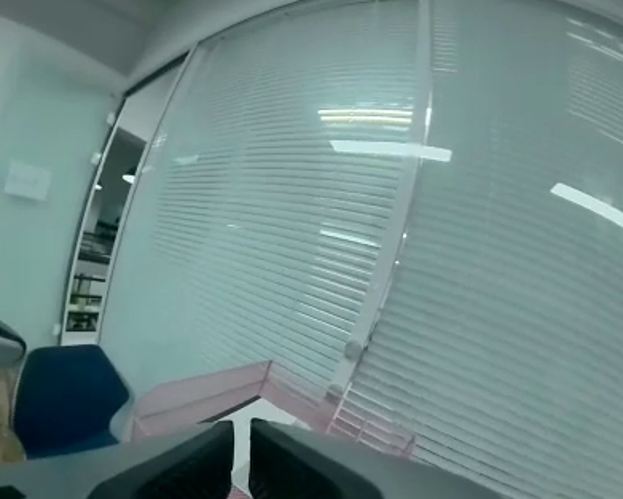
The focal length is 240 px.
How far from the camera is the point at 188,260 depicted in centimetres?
71.5

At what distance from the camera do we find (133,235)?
88.7 centimetres

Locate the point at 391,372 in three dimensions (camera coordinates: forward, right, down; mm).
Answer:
(438, 165, 230)

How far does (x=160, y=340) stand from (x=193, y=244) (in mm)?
361

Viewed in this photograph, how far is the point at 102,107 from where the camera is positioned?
1395mm

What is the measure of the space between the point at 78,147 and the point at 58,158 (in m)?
0.193

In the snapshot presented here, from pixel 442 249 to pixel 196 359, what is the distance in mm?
684

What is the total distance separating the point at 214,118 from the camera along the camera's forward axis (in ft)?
2.844

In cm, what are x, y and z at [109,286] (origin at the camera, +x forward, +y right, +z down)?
(88.1, -96.4, 14.6)

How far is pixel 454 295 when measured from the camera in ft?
1.455

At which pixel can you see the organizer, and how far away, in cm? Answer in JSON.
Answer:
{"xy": [211, 394], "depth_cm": 30.3}

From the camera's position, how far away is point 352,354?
1.515ft

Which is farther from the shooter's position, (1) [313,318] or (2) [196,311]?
(2) [196,311]

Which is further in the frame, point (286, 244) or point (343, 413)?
point (286, 244)

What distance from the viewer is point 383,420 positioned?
15.50 inches

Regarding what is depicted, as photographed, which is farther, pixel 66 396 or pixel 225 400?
pixel 66 396

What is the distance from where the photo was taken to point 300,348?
516mm

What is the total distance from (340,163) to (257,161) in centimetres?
25.9
